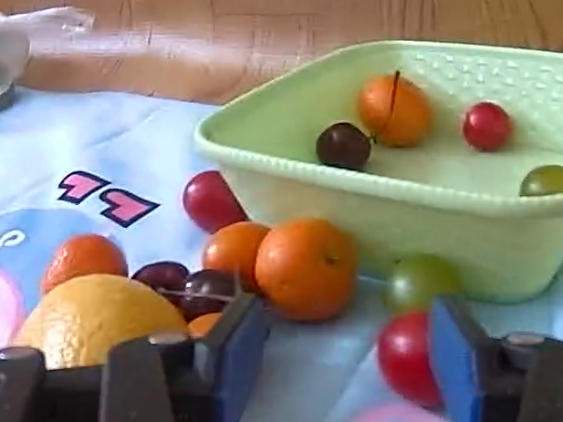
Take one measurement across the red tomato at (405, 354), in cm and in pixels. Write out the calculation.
Real size ≈ 2.7 cm
Edges: (399, 316), (413, 402)
Apparent size = sqrt((413 - 399)^2 + (402 - 316)^2) = 87 px
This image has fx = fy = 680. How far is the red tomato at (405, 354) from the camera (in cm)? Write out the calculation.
Distance = focal length * real size / apparent size = 680 * 2.7 / 87 = 21.1 cm
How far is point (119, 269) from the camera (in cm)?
24.3
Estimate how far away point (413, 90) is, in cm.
36.3
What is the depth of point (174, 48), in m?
0.52
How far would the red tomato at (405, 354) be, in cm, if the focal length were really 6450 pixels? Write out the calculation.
Distance = focal length * real size / apparent size = 6450 * 2.7 / 87 = 200.2 cm
